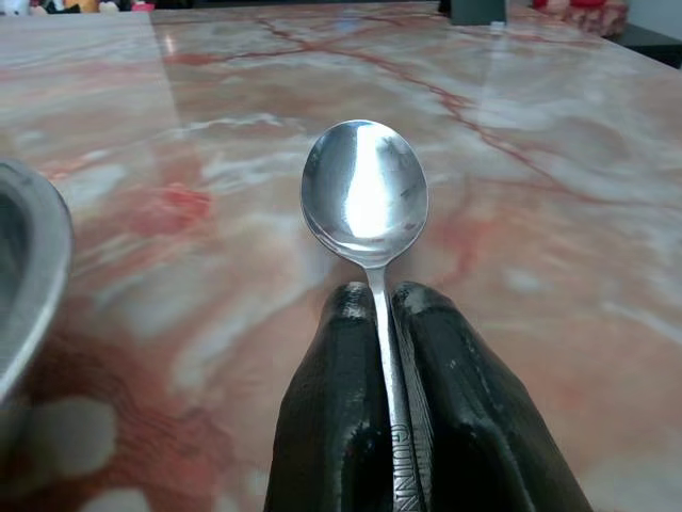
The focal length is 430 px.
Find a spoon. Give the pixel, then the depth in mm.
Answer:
(364, 192), 131 mm

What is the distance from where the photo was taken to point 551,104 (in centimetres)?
28.3

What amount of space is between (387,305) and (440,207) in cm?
8.1

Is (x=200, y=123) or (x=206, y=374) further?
(x=200, y=123)

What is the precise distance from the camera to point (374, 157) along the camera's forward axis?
133mm

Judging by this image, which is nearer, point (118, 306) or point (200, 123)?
point (118, 306)

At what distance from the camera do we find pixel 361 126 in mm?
135

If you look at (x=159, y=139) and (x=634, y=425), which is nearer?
(x=634, y=425)

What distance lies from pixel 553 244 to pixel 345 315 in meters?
0.110

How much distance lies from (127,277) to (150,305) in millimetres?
19

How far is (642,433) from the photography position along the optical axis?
0.330ft

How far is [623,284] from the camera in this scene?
142 mm

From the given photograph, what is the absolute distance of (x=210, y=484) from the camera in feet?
0.307

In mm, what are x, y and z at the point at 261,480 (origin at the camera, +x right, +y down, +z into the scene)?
(-17, 50, 94)

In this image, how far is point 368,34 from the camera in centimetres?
47.8

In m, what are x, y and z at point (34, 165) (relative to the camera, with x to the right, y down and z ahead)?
(-0.161, -0.046, 0.227)

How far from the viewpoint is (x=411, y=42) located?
0.443m

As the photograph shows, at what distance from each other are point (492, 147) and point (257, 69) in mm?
233
